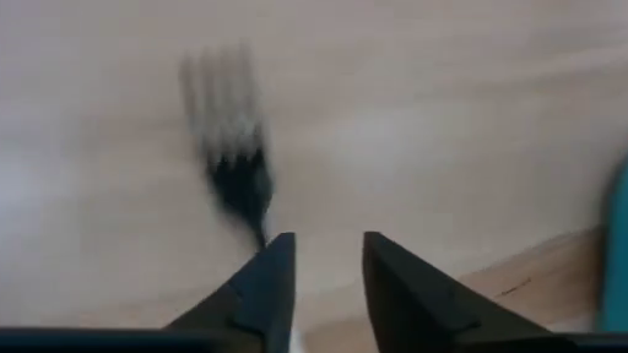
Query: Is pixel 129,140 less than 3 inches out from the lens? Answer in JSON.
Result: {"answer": false}
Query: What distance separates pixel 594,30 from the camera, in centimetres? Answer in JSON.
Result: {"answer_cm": 16.9}
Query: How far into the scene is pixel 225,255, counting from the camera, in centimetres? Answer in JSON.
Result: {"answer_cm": 13.7}
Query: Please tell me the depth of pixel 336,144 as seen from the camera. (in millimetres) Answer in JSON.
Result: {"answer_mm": 143}
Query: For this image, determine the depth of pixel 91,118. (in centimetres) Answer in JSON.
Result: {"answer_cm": 11.8}
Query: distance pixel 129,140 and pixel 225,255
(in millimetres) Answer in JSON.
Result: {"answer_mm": 49}
